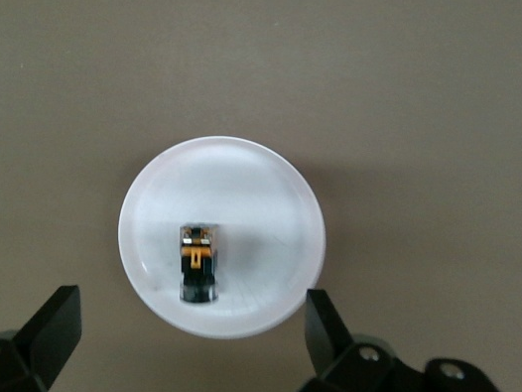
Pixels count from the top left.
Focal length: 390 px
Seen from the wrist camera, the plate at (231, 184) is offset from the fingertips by 2.2 cm right.
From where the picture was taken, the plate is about 35.2 cm away.
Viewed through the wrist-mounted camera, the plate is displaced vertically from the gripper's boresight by 1.4 cm up.
